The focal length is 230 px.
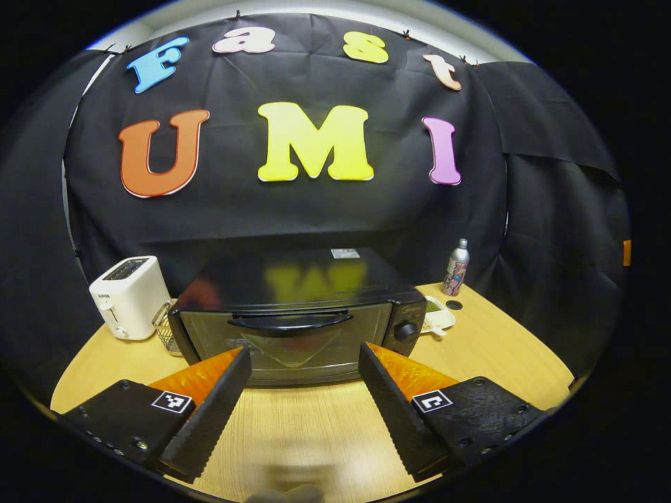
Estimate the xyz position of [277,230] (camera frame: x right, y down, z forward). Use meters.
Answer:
(-0.149, -0.062, 0.564)

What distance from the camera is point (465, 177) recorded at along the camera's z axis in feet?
2.294

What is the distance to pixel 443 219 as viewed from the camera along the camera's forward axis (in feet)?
2.358

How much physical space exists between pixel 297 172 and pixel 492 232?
2.826ft

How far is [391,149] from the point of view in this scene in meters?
0.602

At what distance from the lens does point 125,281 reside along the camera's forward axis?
273mm

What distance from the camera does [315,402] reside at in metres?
0.255

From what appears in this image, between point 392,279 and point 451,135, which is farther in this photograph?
point 451,135

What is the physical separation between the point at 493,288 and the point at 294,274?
966 mm

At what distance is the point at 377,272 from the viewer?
12.25 inches

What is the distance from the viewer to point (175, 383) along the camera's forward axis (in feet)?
0.231

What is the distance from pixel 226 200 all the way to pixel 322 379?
1.645ft

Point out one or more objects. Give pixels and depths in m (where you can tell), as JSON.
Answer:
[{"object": "oven", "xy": [296, 314], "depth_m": 0.213}, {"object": "tabletop", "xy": [492, 356]}]

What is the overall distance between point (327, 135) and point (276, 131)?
13.9 cm

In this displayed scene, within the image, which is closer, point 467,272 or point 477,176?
point 477,176

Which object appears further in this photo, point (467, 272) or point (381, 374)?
point (467, 272)

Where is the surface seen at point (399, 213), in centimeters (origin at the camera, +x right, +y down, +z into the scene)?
(19.9, -13.2, 66.0)

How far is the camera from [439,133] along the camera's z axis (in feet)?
2.029
